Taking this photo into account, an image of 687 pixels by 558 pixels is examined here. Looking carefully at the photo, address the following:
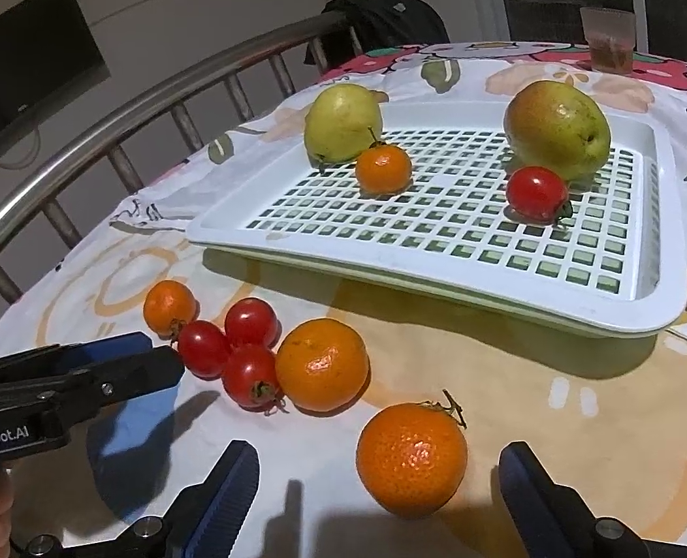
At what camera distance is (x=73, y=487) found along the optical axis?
0.585 ft

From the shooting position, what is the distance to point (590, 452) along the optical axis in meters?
0.12

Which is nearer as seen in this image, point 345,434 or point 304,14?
point 345,434

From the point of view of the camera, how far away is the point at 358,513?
0.13m

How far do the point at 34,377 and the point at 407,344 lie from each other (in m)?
0.20

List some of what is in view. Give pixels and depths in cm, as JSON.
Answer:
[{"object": "stemmed orange mandarin", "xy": [411, 465], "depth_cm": 11.3}]

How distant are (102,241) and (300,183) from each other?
279 mm

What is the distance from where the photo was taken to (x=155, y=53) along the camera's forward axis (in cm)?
143.9

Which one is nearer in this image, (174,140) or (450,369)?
(450,369)

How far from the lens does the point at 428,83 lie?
51.9 cm

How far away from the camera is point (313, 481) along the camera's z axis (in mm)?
147

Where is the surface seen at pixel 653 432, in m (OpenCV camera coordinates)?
(0.121, 0.055, 0.113)

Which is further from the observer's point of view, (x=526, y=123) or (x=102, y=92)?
(x=102, y=92)

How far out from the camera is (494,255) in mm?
197

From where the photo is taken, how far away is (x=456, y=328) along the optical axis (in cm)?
18.0

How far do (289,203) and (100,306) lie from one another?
0.619 feet

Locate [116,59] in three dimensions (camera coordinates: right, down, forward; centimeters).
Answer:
(-96.1, -96.5, 131.6)

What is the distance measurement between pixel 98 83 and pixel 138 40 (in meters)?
0.26
